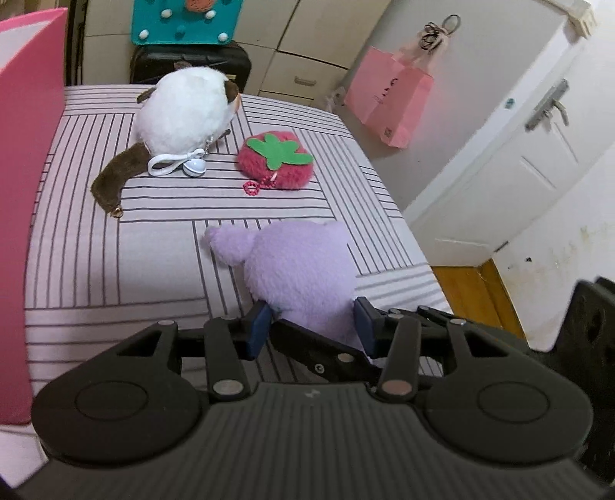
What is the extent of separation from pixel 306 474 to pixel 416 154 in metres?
0.919

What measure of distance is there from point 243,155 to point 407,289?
0.189 m

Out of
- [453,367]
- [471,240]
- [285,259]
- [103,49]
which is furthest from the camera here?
[471,240]

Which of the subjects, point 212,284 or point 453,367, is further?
point 212,284

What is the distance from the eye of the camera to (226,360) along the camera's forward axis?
0.238 ft

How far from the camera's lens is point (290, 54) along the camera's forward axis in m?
0.936

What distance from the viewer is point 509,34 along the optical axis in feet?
1.603

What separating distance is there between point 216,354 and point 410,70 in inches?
36.61

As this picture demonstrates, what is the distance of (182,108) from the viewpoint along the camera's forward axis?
6.95 inches

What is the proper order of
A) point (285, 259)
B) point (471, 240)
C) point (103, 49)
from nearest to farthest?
point (285, 259) < point (103, 49) < point (471, 240)

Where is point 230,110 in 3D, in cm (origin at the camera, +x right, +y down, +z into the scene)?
(-6.5, -10.3, 21.1)

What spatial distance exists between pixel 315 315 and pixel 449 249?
127.9cm

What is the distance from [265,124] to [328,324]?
0.245 m

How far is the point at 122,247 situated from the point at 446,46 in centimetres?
96.7

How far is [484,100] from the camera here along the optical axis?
60.8cm

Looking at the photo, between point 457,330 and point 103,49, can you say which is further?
point 103,49

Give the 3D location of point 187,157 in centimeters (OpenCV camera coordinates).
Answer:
(-9.4, -6.1, 20.1)

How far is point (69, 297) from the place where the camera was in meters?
0.124

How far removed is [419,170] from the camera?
83.5 cm

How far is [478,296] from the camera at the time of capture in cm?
143.8

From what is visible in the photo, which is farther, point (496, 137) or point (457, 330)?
point (496, 137)

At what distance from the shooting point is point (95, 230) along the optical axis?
15.5cm

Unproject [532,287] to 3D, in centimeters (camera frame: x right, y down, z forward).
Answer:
(125.3, 28.6, 124.9)
